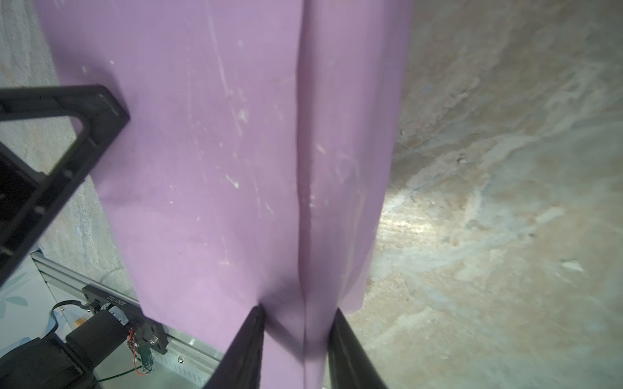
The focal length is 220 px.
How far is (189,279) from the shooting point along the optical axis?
11.2 centimetres

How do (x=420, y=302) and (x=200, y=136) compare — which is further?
(x=420, y=302)

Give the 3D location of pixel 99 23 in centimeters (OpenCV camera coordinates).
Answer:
(-7.1, -5.9, 7.9)

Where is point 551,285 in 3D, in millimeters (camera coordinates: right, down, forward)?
(140, 46, 119)

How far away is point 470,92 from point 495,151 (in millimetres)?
31

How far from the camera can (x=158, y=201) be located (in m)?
0.10

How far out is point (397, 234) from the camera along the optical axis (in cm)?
14.4

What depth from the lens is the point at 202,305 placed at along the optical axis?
0.12 meters

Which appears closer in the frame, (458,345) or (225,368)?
(225,368)

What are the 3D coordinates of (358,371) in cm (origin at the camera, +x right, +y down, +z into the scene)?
(1.7, 4.6, 6.0)

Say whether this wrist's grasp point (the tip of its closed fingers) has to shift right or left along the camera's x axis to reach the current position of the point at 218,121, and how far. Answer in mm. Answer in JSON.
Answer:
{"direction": "left", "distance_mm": 23}

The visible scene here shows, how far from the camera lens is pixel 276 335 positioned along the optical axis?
8.9 cm

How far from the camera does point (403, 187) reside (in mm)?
132

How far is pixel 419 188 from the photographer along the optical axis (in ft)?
0.42

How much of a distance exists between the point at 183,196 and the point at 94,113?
4.2cm

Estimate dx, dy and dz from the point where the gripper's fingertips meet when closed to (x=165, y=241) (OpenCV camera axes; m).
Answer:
(-0.063, -0.029, 0.013)

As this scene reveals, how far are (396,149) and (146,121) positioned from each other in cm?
12.3

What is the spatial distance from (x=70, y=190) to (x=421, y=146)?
0.534 ft

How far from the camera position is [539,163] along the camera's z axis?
104 millimetres

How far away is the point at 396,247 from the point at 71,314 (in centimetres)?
65.6

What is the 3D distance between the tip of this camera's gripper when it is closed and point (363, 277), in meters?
0.09

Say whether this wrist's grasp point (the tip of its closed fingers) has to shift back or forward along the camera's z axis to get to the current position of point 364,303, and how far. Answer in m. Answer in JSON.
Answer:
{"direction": "forward", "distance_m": 0.079}

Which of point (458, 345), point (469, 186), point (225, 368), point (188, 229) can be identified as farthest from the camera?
point (458, 345)

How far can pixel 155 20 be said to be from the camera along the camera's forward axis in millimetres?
69

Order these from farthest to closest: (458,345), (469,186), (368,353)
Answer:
(368,353) > (458,345) > (469,186)

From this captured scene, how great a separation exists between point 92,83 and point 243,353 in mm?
113
